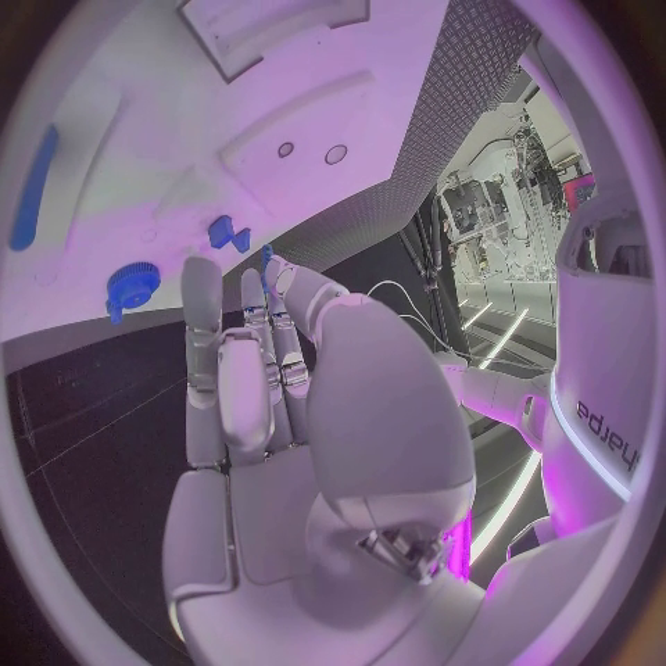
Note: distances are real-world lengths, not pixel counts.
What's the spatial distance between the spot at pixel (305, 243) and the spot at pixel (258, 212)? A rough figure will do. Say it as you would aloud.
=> Seventeen centimetres
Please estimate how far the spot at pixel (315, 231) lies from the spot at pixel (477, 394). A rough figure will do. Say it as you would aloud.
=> Forty-seven centimetres
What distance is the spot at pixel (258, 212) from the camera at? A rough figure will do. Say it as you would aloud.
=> Seventeen centimetres
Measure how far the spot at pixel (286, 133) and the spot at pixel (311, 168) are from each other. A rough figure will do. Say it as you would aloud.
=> Five centimetres
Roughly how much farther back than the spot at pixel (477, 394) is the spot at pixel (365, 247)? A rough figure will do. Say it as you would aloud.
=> Twenty-three centimetres
